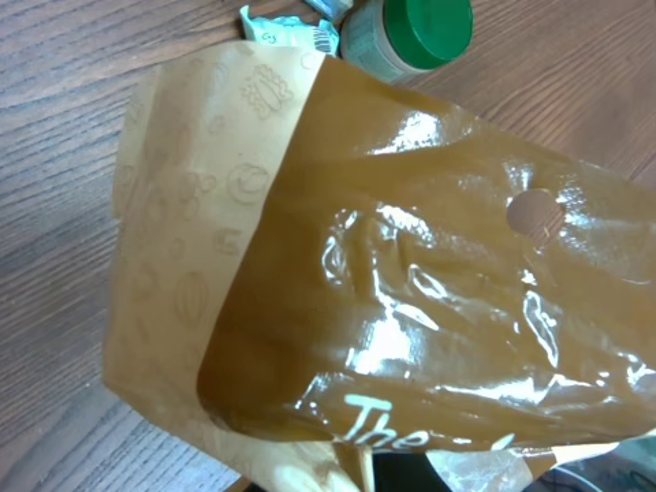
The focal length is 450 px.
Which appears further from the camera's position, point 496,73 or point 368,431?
point 496,73

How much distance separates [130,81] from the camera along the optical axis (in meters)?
0.282

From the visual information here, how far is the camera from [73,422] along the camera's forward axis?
271mm

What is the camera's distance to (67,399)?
26.9 centimetres

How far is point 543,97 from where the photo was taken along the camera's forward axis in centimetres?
50.9

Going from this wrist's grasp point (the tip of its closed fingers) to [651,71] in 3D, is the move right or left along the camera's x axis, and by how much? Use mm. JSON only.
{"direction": "right", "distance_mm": 496}

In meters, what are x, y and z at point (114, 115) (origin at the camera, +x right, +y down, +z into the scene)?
(-0.131, -0.080, 0.277)

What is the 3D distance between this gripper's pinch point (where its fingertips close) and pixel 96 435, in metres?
0.248

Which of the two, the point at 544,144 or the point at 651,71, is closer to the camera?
the point at 544,144

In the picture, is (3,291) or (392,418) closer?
(392,418)

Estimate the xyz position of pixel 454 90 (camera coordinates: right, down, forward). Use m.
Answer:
(0.125, -0.153, 0.431)

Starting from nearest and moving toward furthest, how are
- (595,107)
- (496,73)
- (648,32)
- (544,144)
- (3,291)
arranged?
(3,291) → (496,73) → (544,144) → (595,107) → (648,32)

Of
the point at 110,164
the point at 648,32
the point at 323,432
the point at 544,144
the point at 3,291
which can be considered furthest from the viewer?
the point at 648,32

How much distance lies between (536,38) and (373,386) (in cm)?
55.9

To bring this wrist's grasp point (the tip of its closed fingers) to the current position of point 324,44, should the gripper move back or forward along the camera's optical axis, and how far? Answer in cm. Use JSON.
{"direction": "forward", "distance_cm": 24.6}

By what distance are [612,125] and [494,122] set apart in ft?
0.859

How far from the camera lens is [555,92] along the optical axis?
1.714 ft

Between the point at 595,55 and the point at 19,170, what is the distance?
649mm

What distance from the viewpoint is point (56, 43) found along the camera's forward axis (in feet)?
0.856

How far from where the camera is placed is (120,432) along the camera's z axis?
28.5 cm

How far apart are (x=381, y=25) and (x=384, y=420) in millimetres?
307

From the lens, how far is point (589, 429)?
7.6 centimetres

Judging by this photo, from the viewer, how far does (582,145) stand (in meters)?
0.557

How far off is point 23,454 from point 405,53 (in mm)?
346

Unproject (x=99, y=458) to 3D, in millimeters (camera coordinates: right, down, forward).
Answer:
(-141, 132, 279)

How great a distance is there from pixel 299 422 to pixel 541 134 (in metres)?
0.539

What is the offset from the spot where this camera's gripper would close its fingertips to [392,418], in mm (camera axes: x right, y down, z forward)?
(6, -9, -31)
